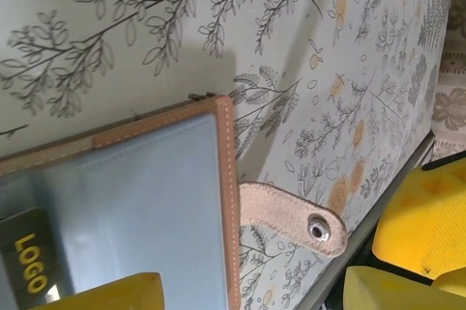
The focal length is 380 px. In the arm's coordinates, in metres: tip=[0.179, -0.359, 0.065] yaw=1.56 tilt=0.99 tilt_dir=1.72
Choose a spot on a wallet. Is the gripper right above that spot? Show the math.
Wallet: at (126, 198)
Going straight down, the gripper lands at: (146, 242)
Gap right in the picture ≈ -0.005 m
Gap up in the picture ≈ 0.017 m
Picture right, in the arm's axes = (cos(yaw), sin(yaw)) = (cos(1.56), sin(1.56)) = (0.011, 1.000)
Picture up, in the arm's axes = (-sin(yaw), cos(yaw)) = (-1.000, 0.011)
Move = gap right × picture right + gap up × picture up = -0.005 × (0.011, 1.000) + 0.017 × (-1.000, 0.011) = (-0.017, -0.005) m
Goal = tip + move = (0.179, -0.359) + (-0.017, -0.005) = (0.162, -0.364) m
Length of the move = √((-0.017)² + (-0.005)²) = 0.018 m
Lined up (within 0.02 m)? 0.018 < 0.02, so yes
